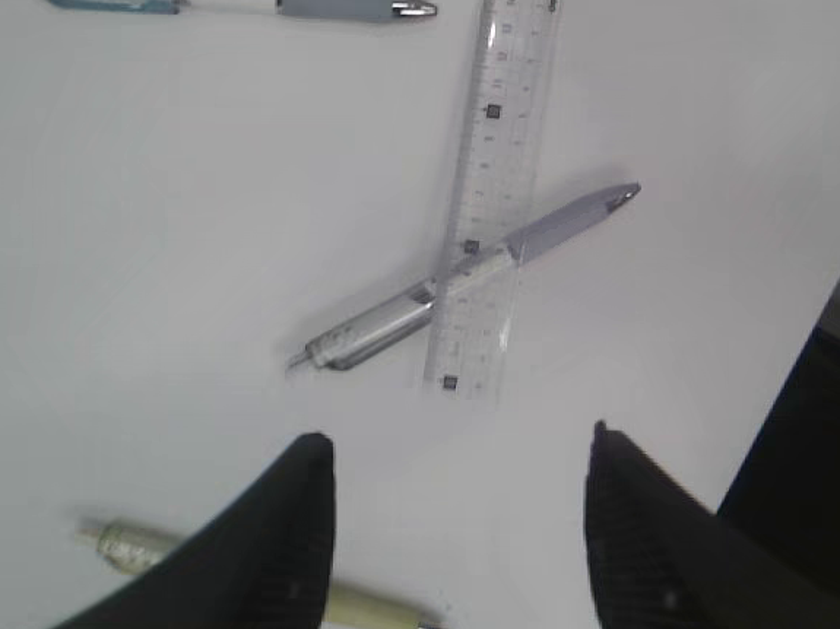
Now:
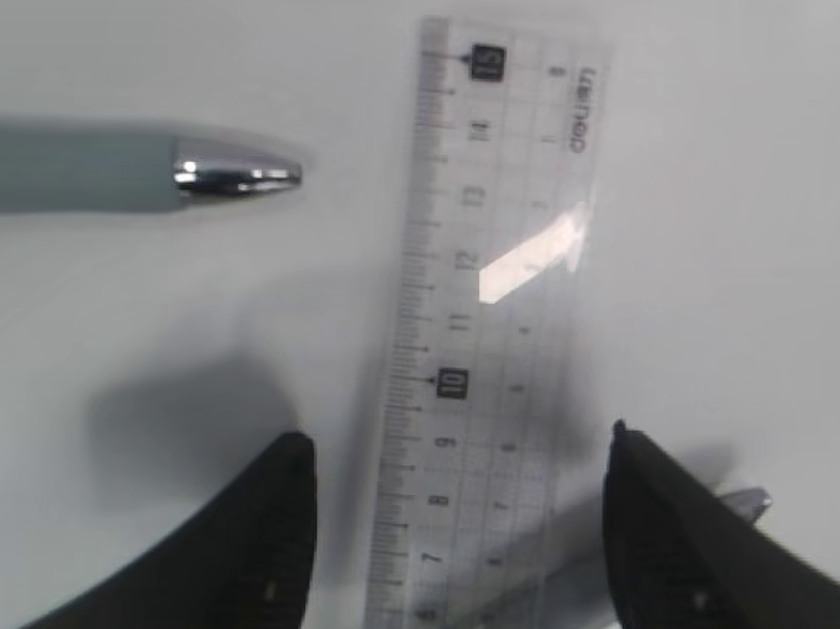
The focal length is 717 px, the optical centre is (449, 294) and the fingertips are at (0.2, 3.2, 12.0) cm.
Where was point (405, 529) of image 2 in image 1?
[469, 178]
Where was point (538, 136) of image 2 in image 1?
[535, 4]
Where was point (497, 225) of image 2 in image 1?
[516, 41]
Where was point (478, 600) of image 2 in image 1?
[500, 214]
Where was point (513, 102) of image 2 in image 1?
out of view
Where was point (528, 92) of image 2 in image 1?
out of view
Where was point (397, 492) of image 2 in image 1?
[466, 160]
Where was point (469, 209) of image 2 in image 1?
[505, 34]
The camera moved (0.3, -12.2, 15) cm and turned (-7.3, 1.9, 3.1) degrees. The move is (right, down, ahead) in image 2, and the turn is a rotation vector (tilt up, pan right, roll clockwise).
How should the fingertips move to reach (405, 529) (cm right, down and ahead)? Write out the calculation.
Match in image 1: (469, 178)
Lens distortion: small
With the camera's turn undone = (469, 178) rotated by (7.3, -1.9, -3.1) degrees = (436, 82)
Disparity in y = 82 - 529 = -447 px
Pixels from centre = 82 - 294 = -212 px
Depth = (focal length * move down - pixels from centre * move ahead) / disparity = (717 * (-12.2) - (-212) * 15) / (-447) = (-8747.4 - (-3180)) / (-447) = -5567.4 / (-447) = 12.5 cm
Right of the camera = (x - centre x) * depth / focal length = (405 - 449) * 12.5 / 717 = -0.8 cm
Down from the camera = (y - centre y) * depth / focal length = (529 - 294) * 12.5 / 717 = 4.1 cm
From the fingertips = (right, down, depth) - fingertips = (-0.8, 4.1, 12.5) - (0.2, 3.2, 12.0) = (-1.0, 0.9, 0.5) cm
Between the fingers? maybe
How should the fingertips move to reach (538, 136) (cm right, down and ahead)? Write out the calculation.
Match in image 1: (535, 4)
Lens distortion: small
With the camera's turn undone = (535, 4) rotated by (7.3, -1.9, -3.1) degrees = (496, -111)
Disparity in y = -111 - 136 = -247 px
Pixels from centre = -111 - 294 = -405 px
Depth = (focal length * move down - pixels from centre * move ahead) / disparity = (717 * (-12.2) - (-405) * 15) / (-247) = (-8747.4 - (-6075)) / (-247) = -2672.4 / (-247) = 10.8 cm
Right of the camera = (x - centre x) * depth / focal length = (538 - 449) * 10.8 / 717 = 1.3 cm
Down from the camera = (y - centre y) * depth / focal length = (136 - 294) * 10.8 / 717 = -2.4 cm
From the fingertips = (right, down, depth) - fingertips = (1.3, -2.4, 10.8) - (0.2, 3.2, 12.0) = (1.1, -5.6, -1.2) cm
Between the fingers? no
